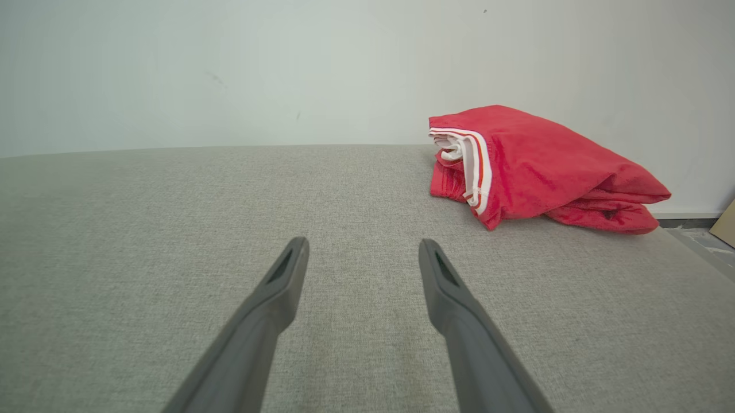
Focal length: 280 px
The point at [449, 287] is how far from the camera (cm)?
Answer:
8.0 cm
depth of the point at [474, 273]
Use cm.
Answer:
21.5 cm
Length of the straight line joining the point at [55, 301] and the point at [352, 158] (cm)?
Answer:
30.6 cm
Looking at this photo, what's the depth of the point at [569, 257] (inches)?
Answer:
9.2 in
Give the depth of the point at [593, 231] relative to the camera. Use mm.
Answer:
265 mm
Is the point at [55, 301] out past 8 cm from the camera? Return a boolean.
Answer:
True
